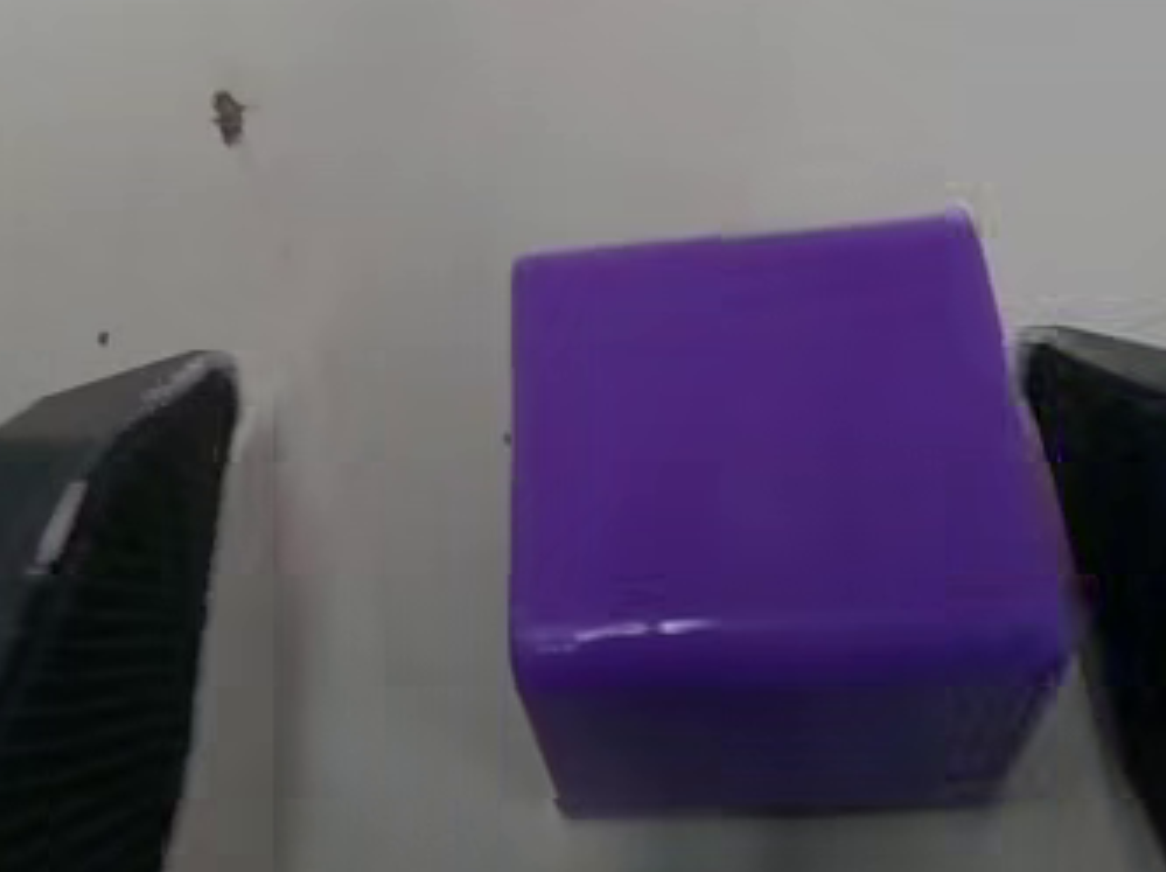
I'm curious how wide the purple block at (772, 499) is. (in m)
0.030 m
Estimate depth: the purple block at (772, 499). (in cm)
7.8 cm
